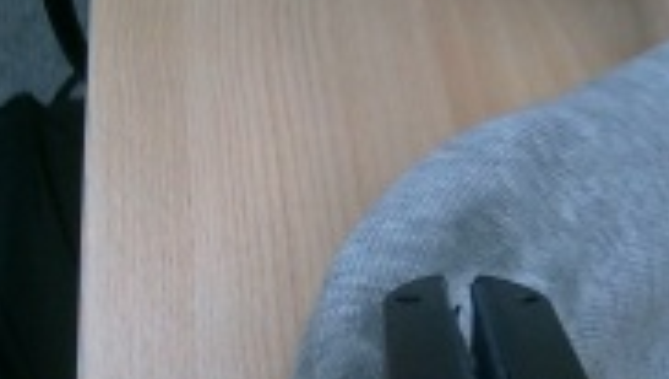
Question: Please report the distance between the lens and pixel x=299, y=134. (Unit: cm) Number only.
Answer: 18.5

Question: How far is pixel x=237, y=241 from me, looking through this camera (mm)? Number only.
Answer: 167

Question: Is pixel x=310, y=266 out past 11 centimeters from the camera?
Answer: Yep.

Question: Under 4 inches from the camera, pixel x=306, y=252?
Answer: Nope.

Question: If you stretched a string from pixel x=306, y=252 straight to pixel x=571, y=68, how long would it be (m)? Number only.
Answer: 0.086

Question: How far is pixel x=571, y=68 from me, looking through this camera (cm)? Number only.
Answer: 20.3

